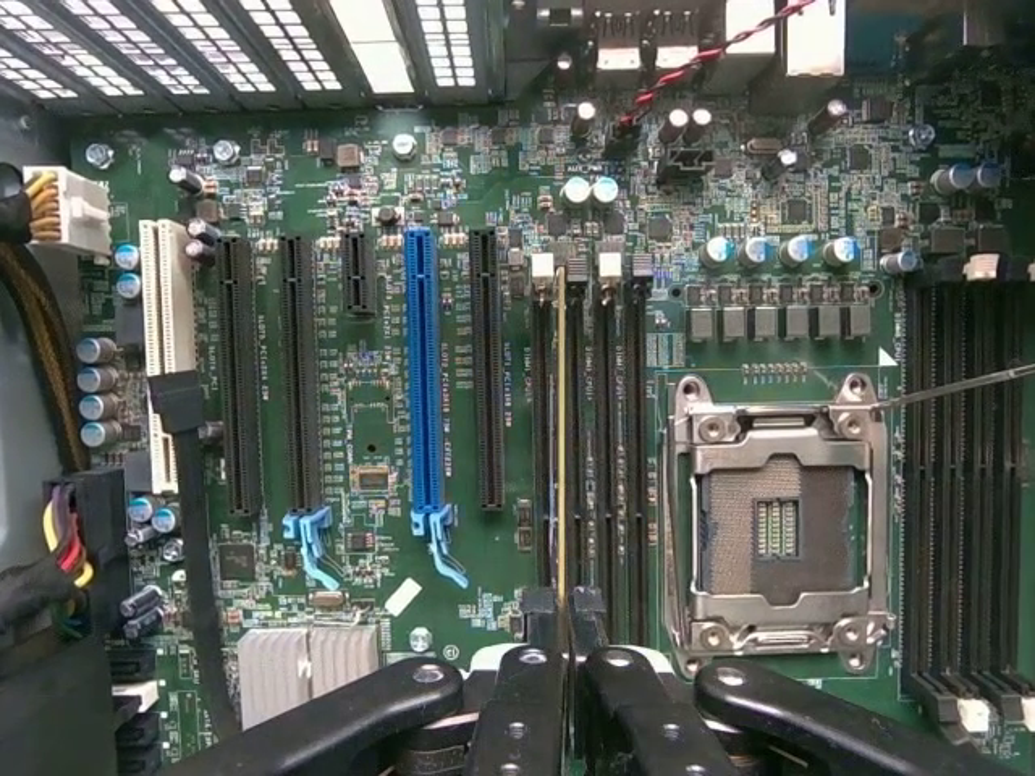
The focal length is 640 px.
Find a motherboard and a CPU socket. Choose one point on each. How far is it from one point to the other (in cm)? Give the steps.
Motherboard: at (511, 348), depth ≈ 21.3 cm
CPU socket: at (773, 516), depth ≈ 21.4 cm
Offset across the image ≈ 10.5 cm
Depth offset = 21.4 − 21.3 = 0.1 cm
Distance = √(offset across the image² + depth offset²) = √(10.5² + 0.1²) = 10.5 cm
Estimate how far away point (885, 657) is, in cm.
21.9
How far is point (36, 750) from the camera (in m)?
0.17
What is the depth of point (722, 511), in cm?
21.3
